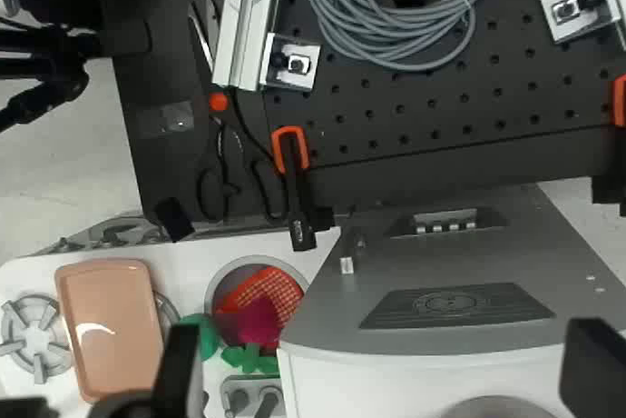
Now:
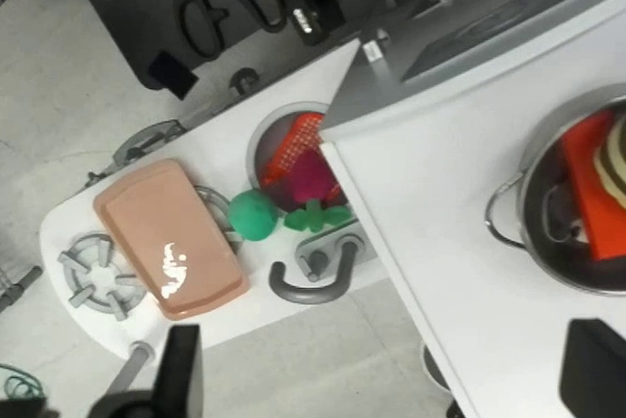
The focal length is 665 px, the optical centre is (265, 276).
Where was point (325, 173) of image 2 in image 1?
[272, 322]
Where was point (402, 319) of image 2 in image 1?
out of view
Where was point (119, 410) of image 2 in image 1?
on the gripper
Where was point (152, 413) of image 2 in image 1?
on the gripper
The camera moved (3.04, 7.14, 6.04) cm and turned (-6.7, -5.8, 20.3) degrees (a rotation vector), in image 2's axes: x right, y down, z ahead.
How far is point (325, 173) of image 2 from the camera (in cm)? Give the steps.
Match in image 1: (272, 322)
Lens distortion: small
With the camera's turn undone = (272, 322) rotated by (6.7, 5.8, -20.3) degrees = (340, 229)
Parallax in y = 229 − 173 = 56 px
Pixels from centre = 229 − 276 = -47 px
Depth = (focal length × move down − pixels from centre × move ahead) / parallax = (665 × 7.14 − (-47) × 6.04) / 56 = (4748.1 − (-283.88)) / 56 = 5031.98 / 56 = 89.9 cm
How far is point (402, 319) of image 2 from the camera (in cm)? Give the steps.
Match in image 1: out of view, so can't triangulate
Depth ≈ 151.0 cm
